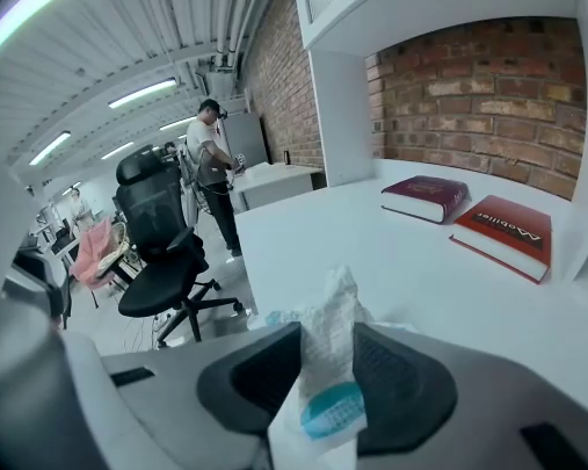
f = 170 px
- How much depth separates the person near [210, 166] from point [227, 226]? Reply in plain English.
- 25 centimeters behind.
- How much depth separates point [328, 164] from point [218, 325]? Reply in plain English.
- 51 centimeters behind.
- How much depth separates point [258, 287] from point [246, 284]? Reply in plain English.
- 117 centimeters behind.
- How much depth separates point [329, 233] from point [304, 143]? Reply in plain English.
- 104 centimeters behind.
